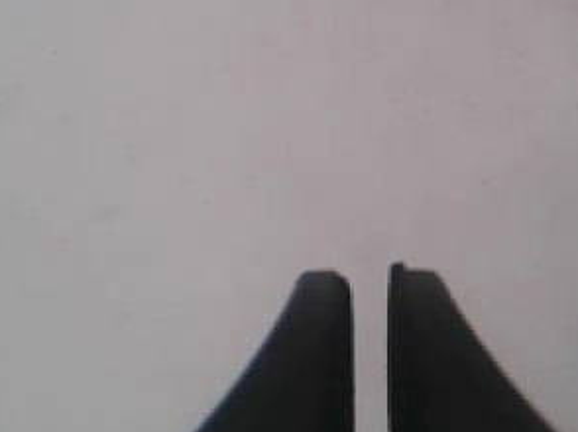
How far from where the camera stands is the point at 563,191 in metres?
0.298

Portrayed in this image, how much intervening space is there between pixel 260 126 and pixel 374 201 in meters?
0.052

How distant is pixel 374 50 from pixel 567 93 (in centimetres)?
6.9

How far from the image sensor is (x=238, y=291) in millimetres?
316

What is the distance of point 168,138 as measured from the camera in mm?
347

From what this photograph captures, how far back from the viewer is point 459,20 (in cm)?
33.2

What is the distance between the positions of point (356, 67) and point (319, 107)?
2.0cm

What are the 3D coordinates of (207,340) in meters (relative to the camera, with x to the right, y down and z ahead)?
(-0.025, 0.038, 0.313)

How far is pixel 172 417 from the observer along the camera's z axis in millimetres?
305

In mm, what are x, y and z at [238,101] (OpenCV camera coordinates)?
(-18, -41, 345)

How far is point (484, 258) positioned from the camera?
11.71 inches

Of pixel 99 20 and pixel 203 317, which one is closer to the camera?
pixel 203 317

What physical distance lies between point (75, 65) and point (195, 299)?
0.111 metres

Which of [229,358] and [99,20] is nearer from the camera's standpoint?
[229,358]

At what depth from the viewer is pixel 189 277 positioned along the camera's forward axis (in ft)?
1.062

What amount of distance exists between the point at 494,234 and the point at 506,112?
0.140ft

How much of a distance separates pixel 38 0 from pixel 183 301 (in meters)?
0.148

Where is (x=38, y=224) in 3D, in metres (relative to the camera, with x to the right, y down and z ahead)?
(-0.087, 0.002, 0.349)

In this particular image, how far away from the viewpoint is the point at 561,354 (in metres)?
0.279

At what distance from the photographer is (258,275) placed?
0.317m
